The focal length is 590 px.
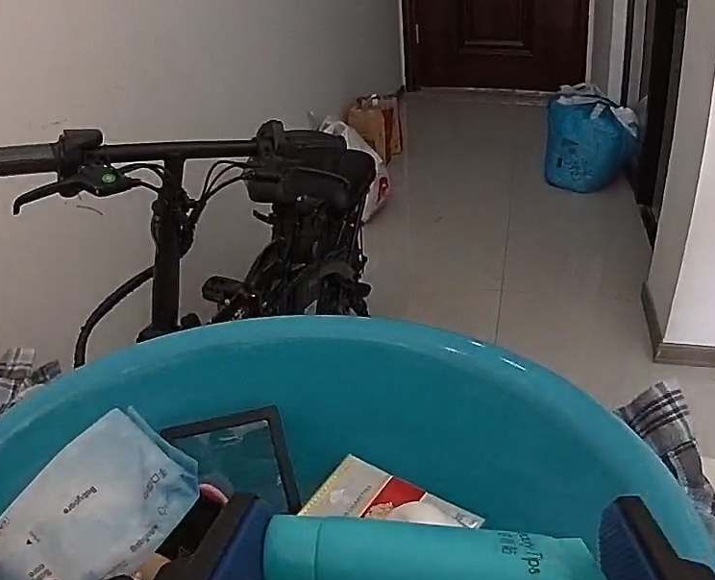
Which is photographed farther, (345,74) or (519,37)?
(519,37)

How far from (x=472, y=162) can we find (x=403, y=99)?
127.6cm

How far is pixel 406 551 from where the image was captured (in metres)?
0.10

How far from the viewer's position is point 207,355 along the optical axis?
0.33 m

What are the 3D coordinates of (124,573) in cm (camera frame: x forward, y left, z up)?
(16.7, 7.9, -9.0)

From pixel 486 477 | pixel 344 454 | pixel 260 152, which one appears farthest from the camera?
pixel 260 152

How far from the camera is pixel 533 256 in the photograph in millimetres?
1990

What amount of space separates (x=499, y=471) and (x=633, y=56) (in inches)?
106.77

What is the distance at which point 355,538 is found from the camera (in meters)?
0.11

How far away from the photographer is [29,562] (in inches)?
6.09

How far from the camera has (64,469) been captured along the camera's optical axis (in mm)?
183

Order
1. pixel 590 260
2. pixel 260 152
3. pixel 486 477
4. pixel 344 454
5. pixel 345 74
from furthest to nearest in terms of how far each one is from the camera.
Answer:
pixel 345 74 → pixel 590 260 → pixel 260 152 → pixel 344 454 → pixel 486 477

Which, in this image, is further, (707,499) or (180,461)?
(707,499)

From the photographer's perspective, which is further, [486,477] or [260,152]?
[260,152]

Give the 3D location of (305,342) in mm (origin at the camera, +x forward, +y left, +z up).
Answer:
(331, 30, -29)

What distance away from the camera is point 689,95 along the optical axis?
1.24 metres

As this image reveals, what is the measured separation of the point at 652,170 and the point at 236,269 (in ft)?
5.47

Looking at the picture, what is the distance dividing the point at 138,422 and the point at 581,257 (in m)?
1.96

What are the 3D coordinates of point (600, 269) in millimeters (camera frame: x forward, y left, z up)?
(1891, -818, 81)

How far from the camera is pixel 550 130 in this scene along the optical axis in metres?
2.44

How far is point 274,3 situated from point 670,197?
4.739ft

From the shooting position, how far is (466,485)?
0.29 meters

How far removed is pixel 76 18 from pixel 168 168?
0.64m
